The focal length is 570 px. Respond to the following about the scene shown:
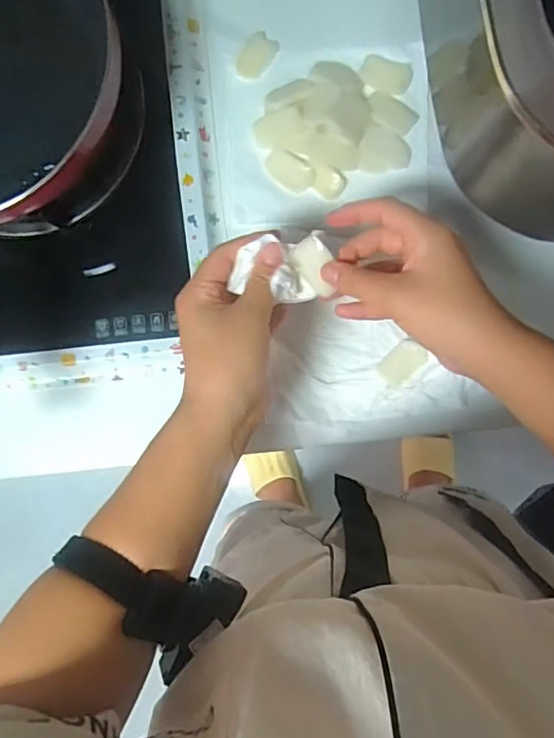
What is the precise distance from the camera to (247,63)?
0.513 m

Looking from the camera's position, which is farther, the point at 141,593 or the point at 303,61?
the point at 303,61

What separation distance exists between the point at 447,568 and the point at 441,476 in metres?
0.925

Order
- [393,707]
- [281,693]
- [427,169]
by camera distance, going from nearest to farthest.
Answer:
1. [393,707]
2. [281,693]
3. [427,169]

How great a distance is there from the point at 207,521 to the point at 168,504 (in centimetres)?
2.8

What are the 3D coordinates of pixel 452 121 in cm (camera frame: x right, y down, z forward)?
(14.2, -20.1, 46.2)

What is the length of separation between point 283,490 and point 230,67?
0.943 m

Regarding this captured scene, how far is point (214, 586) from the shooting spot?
36.4cm

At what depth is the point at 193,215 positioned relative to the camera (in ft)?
1.644

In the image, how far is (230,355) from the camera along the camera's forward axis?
1.186 ft

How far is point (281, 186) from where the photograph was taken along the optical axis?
19.84 inches

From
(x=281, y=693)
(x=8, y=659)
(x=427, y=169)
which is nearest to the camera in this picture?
(x=281, y=693)

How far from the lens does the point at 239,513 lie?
2.371 ft

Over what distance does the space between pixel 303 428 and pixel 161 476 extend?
0.582 ft

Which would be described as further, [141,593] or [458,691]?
[141,593]

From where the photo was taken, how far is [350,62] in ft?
1.651

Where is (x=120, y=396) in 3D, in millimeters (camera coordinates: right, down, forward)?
(-142, 25, 518)

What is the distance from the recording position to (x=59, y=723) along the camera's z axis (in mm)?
261

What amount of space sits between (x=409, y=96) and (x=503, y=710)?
1.565 feet

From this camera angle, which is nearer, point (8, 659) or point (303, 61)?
point (8, 659)

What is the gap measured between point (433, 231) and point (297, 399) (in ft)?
0.639

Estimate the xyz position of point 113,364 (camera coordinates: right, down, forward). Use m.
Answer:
(-0.145, -0.004, 0.504)

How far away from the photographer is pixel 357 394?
48.8 centimetres
